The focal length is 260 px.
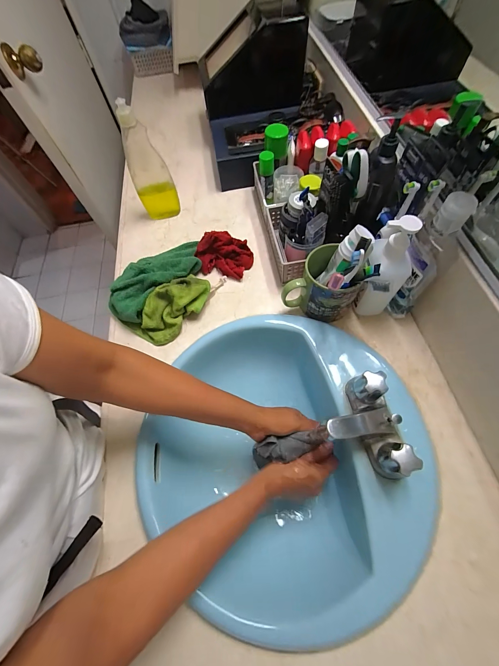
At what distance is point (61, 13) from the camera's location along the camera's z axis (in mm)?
1129

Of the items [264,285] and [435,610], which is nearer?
[435,610]

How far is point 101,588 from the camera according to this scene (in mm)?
267

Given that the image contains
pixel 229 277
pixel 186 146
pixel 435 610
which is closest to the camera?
pixel 435 610

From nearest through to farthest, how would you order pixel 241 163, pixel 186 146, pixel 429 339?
pixel 429 339
pixel 241 163
pixel 186 146

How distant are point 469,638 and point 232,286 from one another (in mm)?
624

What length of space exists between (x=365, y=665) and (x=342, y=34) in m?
1.450

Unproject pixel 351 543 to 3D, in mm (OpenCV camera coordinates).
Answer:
(153, 315, 394)

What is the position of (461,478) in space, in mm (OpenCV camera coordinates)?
(321, 219, 398)

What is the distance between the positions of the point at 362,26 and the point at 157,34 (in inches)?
30.84

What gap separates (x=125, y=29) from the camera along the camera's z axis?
3.511 feet

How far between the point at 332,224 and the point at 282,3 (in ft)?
2.470

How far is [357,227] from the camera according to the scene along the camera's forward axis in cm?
38.2

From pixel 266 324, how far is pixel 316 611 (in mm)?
411

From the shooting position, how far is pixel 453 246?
0.381 metres

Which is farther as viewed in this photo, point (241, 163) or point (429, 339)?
point (241, 163)

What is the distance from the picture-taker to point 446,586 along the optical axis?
346mm

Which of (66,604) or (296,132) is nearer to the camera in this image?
(66,604)

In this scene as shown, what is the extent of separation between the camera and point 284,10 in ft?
2.483

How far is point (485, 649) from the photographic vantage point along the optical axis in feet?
1.053

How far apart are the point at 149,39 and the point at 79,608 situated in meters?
1.653

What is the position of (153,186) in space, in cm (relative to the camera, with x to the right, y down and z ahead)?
(-22.9, -35.0, 63.1)

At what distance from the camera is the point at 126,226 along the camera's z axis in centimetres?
69.8
